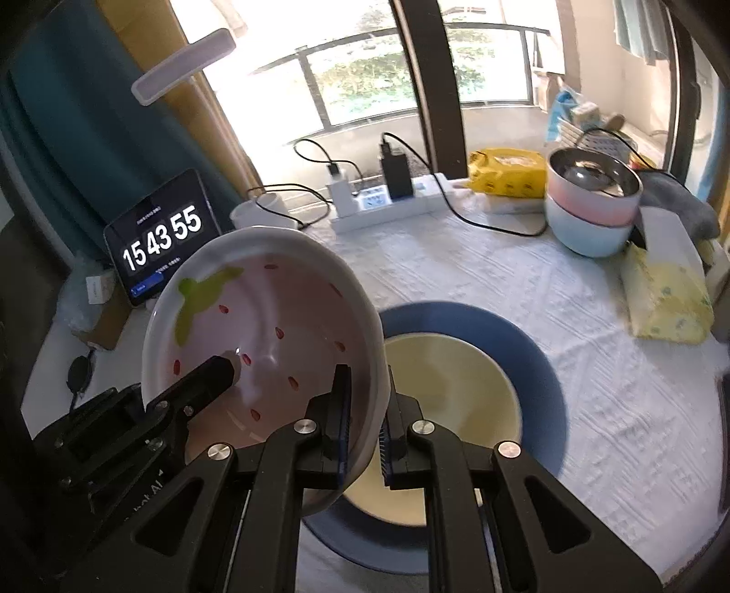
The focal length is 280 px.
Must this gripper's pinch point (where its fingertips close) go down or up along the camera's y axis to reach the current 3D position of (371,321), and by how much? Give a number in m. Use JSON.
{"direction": "up", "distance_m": 0.029}

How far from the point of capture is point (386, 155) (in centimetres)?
33.9

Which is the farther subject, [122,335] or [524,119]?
[524,119]

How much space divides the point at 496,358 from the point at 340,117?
194.0 centimetres

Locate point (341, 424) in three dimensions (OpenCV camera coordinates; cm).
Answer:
(-0.6, 3.9, 8.1)

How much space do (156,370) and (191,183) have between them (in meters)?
0.404

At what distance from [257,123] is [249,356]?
2042mm

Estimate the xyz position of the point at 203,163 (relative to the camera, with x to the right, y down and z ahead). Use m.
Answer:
(-0.256, -0.218, 0.367)

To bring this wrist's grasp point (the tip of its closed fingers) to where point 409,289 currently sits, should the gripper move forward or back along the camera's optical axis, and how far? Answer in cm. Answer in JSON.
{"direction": "forward", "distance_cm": 17.3}

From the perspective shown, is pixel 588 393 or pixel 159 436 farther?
pixel 588 393

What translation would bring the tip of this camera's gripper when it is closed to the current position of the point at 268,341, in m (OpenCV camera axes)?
(-0.051, -0.013, 0.016)

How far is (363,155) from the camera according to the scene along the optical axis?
1608 millimetres

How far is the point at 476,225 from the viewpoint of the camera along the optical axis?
307mm

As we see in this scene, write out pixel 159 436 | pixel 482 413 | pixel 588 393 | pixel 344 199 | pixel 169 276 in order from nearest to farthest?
pixel 159 436, pixel 482 413, pixel 588 393, pixel 344 199, pixel 169 276

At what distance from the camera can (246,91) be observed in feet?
4.644

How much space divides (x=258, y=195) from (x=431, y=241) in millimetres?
281

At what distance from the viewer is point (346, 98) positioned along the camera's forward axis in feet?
4.973

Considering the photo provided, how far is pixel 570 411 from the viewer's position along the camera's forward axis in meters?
0.167

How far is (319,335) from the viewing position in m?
0.138

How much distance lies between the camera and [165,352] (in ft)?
0.375

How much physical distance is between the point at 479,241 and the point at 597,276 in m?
0.155

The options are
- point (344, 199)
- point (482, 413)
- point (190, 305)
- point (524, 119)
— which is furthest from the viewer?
point (524, 119)

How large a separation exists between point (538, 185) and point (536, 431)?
0.315 m

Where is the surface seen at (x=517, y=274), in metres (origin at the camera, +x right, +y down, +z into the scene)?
(0.169, -0.025, 0.270)

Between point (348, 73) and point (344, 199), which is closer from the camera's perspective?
point (344, 199)

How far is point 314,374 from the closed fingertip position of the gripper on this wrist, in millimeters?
25

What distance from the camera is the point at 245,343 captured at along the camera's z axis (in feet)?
0.474
